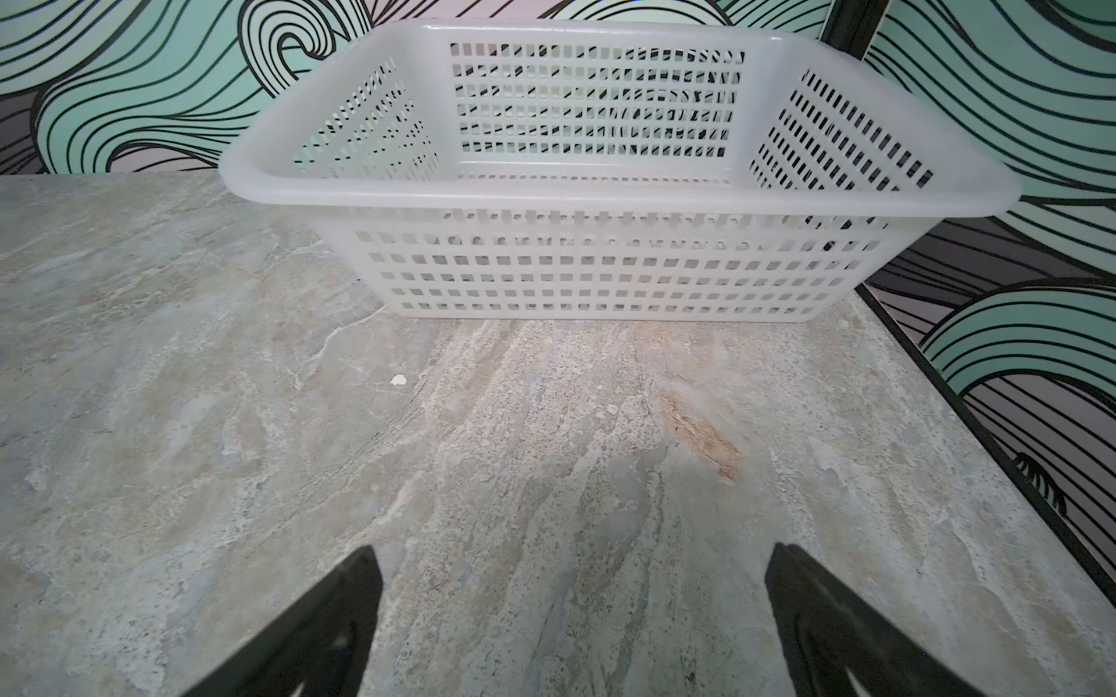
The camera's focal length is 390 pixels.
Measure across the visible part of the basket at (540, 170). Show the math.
Real span ~ 33.8 cm
Edge pixels: (220, 166), (1013, 175)
Apparent span = sqrt((1013 - 220)**2 + (175 - 166)**2) = 793 px
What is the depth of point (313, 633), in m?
0.071
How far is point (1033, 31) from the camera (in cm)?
23.6
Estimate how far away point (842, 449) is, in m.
0.204
